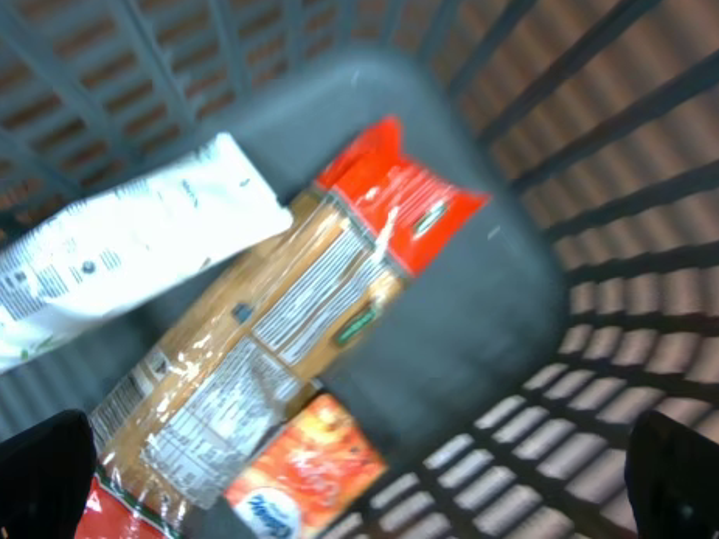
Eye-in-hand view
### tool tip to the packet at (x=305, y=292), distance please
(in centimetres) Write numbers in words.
Seventeen centimetres

